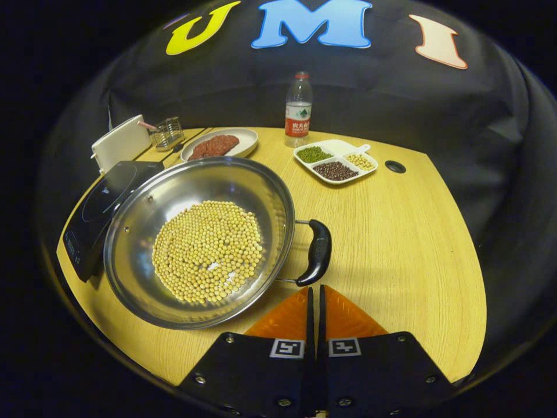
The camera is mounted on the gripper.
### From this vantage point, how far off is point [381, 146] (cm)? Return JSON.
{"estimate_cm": 46.6}

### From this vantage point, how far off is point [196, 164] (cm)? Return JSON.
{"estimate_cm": 27.6}

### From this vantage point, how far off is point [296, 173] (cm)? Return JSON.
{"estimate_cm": 37.9}

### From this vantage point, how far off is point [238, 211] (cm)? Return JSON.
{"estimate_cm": 26.7}

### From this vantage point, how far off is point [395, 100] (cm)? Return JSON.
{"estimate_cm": 36.6}

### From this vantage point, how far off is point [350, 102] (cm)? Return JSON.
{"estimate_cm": 43.1}

